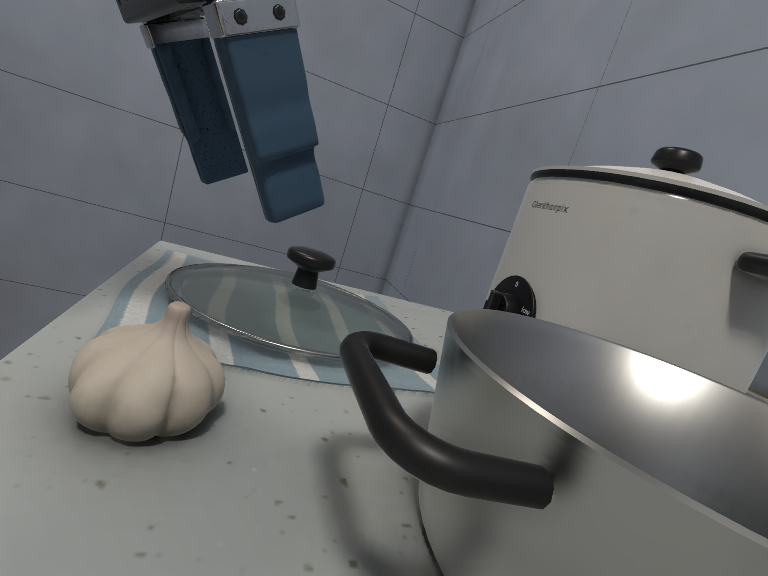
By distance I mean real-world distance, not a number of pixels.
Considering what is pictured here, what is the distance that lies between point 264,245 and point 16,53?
0.839 metres

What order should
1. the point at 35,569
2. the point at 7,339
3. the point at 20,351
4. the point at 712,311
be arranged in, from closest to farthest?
the point at 35,569 < the point at 20,351 < the point at 712,311 < the point at 7,339

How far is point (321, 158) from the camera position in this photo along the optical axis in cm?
145.8

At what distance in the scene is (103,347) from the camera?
0.519 ft

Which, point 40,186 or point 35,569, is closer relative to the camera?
point 35,569

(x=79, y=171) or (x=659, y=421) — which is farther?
(x=79, y=171)

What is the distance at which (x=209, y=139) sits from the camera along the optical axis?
0.248m

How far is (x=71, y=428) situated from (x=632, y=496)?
0.181 m

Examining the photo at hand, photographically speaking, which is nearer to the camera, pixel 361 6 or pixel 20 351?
pixel 20 351

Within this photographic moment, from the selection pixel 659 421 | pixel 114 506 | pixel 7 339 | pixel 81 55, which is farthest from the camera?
pixel 7 339

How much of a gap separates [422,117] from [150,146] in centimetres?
90.2

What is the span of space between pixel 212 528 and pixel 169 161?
143.7cm

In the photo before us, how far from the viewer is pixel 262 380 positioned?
0.774 feet

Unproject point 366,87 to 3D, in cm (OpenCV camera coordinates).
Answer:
(-5.9, -68.1, 143.5)

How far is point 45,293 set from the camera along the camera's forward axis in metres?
1.343

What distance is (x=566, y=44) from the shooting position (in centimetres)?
91.6

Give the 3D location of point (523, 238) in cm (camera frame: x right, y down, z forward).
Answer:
(13.5, -4.8, 41.0)

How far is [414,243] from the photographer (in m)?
1.456

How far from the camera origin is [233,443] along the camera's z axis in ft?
0.579

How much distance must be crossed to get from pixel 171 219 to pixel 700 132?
1387mm

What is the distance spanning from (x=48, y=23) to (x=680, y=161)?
1557mm

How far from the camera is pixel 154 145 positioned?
4.312 ft

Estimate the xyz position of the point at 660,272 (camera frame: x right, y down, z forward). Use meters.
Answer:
(0.206, -0.012, 0.316)
